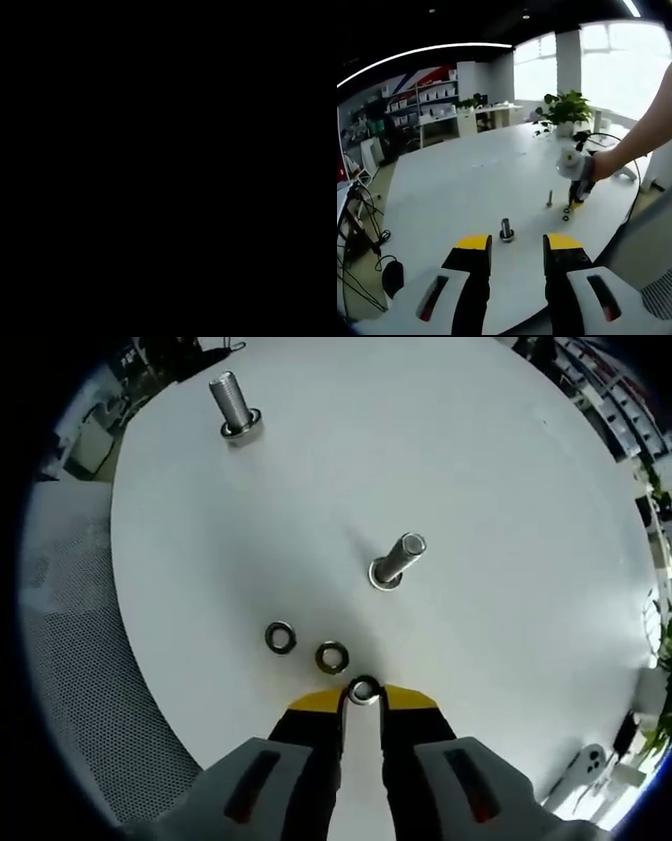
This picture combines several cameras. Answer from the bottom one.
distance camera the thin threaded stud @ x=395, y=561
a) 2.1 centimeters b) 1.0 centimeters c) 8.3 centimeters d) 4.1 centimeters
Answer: c
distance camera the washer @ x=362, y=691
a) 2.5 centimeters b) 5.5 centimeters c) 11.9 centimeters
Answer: c
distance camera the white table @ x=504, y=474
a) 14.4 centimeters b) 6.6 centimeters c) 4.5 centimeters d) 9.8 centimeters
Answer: a
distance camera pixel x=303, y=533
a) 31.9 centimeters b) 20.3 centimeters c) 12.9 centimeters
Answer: c
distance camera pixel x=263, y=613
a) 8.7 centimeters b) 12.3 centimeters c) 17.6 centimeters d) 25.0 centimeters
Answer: b
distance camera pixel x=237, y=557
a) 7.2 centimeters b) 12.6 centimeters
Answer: b
